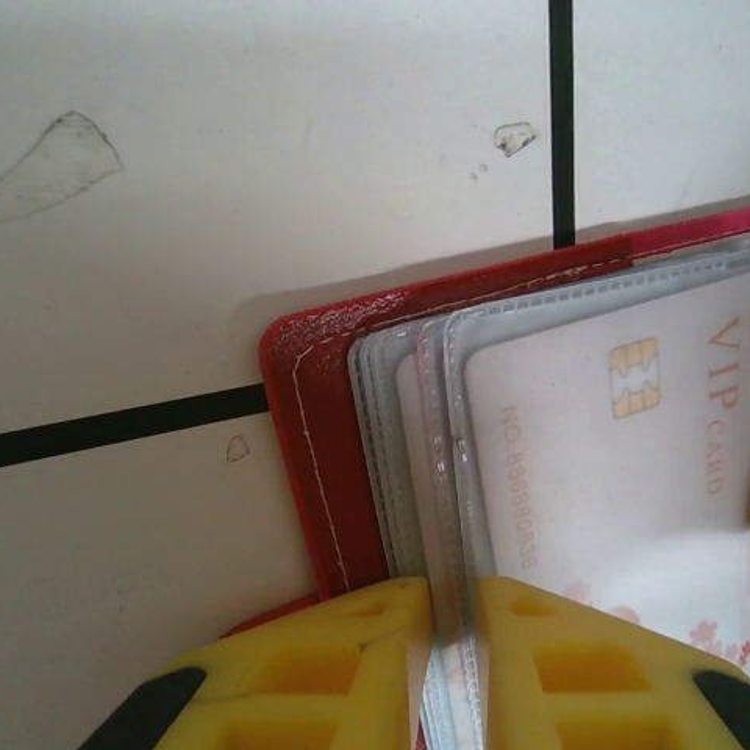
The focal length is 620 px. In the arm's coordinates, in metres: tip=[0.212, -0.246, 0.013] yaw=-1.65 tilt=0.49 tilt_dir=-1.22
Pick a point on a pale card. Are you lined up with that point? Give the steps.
Pale card: at (614, 485)
Spot straight below the gripper: (448, 603)
Error right in the picture ~ 0.029 m
Error up in the picture ~ 0.015 m
Picture right, in the arm's axes = (cos(yaw), sin(yaw)) = (cos(-1.65), sin(-1.65)) = (-0.079, -0.997)
Picture up, in the arm's axes = (-sin(yaw), cos(yaw)) = (0.997, -0.079)
Move = error right * picture right + error up * picture up = 0.029 * (-0.079, -0.997) + 0.015 * (0.997, -0.079) = (0.013, -0.030) m
Target = tip + move = (0.212, -0.246) + (0.013, -0.030) = (0.225, -0.276) m
Length of the move = sqrt(0.013**2 + (-0.030)**2) = 0.033 m
Lined up (within 0.02 m)? 0.033 >= 0.02, so no
